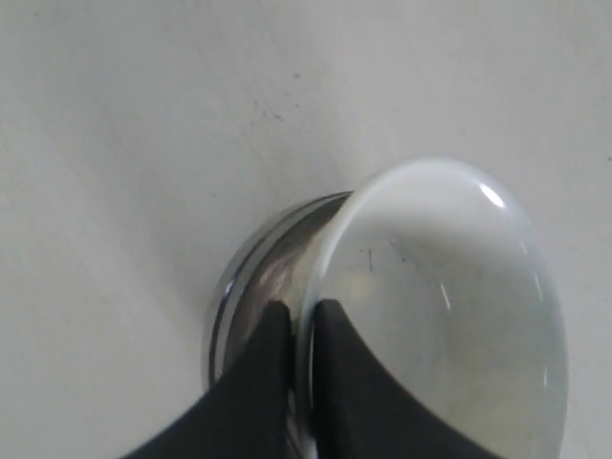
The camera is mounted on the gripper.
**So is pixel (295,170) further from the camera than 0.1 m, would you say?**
Yes.

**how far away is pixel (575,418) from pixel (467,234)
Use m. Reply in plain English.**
Somewhere around 0.269 m.

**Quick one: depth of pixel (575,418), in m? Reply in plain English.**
Roughly 0.350 m.

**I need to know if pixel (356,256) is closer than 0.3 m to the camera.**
Yes.

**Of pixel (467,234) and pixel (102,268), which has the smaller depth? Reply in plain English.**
It looks like pixel (467,234) is nearer.

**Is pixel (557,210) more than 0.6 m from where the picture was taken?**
No.

